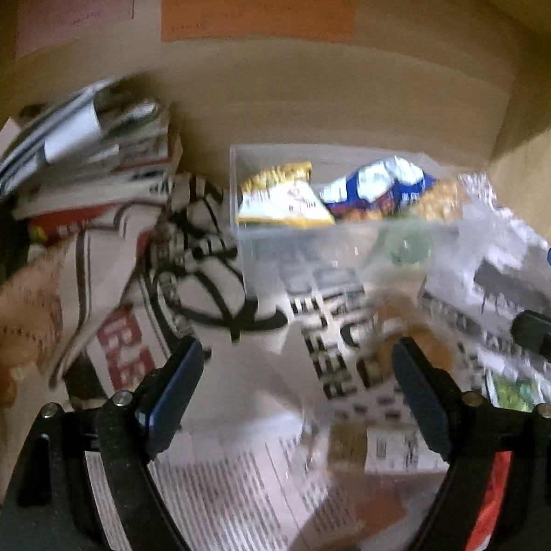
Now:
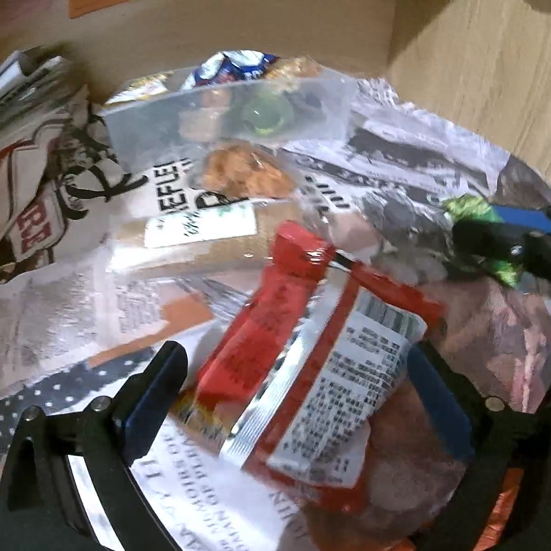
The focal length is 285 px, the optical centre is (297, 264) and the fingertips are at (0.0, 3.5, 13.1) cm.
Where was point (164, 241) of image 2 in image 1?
[384, 469]
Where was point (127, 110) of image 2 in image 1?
[274, 236]
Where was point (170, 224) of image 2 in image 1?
[389, 451]
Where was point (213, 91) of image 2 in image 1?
[371, 222]
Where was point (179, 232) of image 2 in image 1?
[400, 463]
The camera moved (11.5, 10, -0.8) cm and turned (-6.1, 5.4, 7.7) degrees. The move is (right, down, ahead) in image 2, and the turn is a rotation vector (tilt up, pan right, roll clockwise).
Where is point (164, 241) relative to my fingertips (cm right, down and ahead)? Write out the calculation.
Match in image 1: (384, 469)
Lens distortion: too large to triangulate
Depth by eye ≈ 13.6 cm
Right of the camera ≈ -6.9 cm
Down from the camera ≈ -1.2 cm
From the fingertips = (right, down, depth) - fingertips = (-6.9, -1.2, 13.6) - (0.0, 3.5, 13.1) = (-6.9, -4.7, 0.5) cm
Would the fingertips close on that exact spot? no
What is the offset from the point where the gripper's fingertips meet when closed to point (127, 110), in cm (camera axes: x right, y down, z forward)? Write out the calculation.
Match in image 1: (274, 236)
Lens distortion: too large to triangulate
Depth by eye ≈ 19.2 cm
Right of the camera ≈ -15.1 cm
Down from the camera ≈ -13.6 cm
From the fingertips = (right, down, depth) - fingertips = (-15.1, -13.6, 19.2) - (0.0, 3.5, 13.1) = (-15.1, -17.1, 6.1) cm
Would the fingertips close on that exact spot? no
